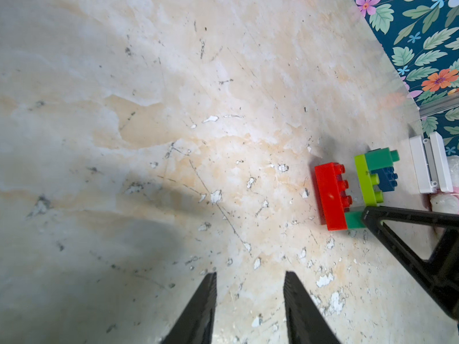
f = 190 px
**Question:** Straight-line distance, gripper fingertips to the lime brick at [365, 180] in cm?
**Answer:** The Euclidean distance from the gripper fingertips to the lime brick at [365, 180] is 14.7cm.

